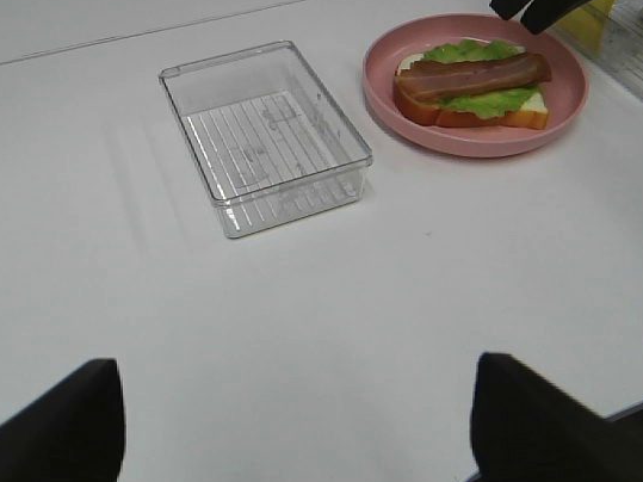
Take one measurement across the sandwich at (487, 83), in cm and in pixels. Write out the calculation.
Actual size ≈ 13.3 cm
Edge pixels: (394, 82), (538, 84)
Size in pixels = √((538 - 394)² + (84 - 82)²) = 144 px
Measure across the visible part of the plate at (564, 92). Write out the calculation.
Actual size ≈ 20.4 cm
Edge pixels: (363, 85), (587, 85)
Size in pixels = 587 - 363 = 224 px
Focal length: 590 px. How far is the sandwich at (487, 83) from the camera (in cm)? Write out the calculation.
Distance from the camera = focal length · actual size / size in pixels = 590 · 13.3 / 144 = 54.5 cm
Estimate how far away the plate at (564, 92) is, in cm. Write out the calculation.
Distance from the camera = focal length · actual size / size in pixels = 590 · 20.4 / 224 = 53.7 cm
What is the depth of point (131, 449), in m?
0.365
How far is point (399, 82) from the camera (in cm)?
55.1
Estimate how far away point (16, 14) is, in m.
0.717
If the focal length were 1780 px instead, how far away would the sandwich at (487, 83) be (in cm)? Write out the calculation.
Distance from the camera = focal length · actual size / size in pixels = 1780 · 13.3 / 144 = 164.4 cm
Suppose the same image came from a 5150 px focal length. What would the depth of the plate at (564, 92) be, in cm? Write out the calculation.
Distance from the camera = focal length · actual size / size in pixels = 5150 · 20.4 / 224 = 469.0 cm
